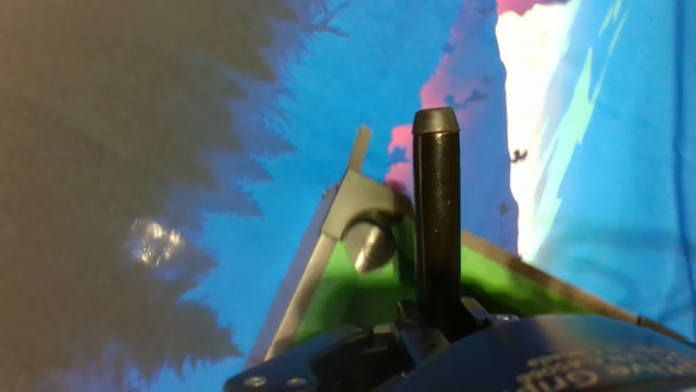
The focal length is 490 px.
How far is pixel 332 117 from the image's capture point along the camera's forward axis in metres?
0.34

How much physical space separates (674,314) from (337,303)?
0.29 metres

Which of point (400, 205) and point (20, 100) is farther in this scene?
point (20, 100)

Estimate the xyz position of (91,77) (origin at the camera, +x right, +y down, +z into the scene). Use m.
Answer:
(-0.161, -0.073, 0.302)

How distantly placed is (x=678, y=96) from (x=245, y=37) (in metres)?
0.35

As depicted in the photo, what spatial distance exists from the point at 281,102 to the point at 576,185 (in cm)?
23.1

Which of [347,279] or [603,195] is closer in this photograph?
[347,279]

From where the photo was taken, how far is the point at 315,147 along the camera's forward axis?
33.2 centimetres

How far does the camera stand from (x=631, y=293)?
379mm

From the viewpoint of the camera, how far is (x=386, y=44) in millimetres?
353

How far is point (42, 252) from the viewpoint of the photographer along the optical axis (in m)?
0.28

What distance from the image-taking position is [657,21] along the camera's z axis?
414 mm

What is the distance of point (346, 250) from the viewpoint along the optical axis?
258 millimetres

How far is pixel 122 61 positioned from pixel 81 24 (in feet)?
0.11

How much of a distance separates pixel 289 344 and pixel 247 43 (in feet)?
0.65

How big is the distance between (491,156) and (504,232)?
5.7 cm

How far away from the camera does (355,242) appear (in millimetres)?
261

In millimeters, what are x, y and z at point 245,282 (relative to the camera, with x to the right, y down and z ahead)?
(-69, 53, 310)

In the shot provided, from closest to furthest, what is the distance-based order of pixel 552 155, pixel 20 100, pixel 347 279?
1. pixel 347 279
2. pixel 20 100
3. pixel 552 155

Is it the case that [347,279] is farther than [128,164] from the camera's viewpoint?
No

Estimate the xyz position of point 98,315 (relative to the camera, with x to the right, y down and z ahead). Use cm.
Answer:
(-14.9, 6.8, 28.8)

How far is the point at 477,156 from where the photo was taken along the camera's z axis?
1.184 ft

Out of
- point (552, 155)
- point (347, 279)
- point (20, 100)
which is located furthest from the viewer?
point (552, 155)
